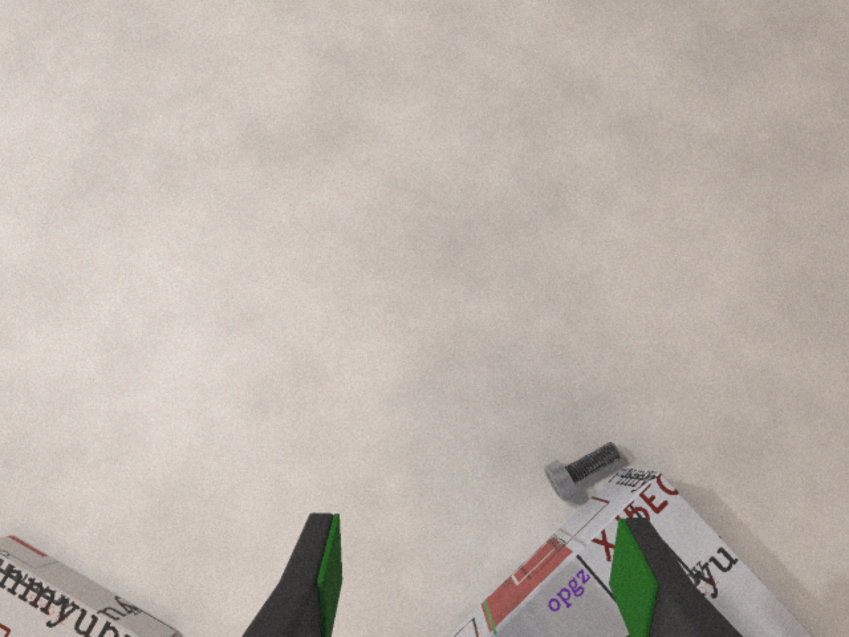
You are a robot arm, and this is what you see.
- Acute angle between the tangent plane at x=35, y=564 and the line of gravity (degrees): 0
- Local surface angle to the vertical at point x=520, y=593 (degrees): 0
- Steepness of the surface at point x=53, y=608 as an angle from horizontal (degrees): 0
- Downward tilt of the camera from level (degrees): 76
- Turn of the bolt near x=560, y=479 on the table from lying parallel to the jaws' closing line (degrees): 28
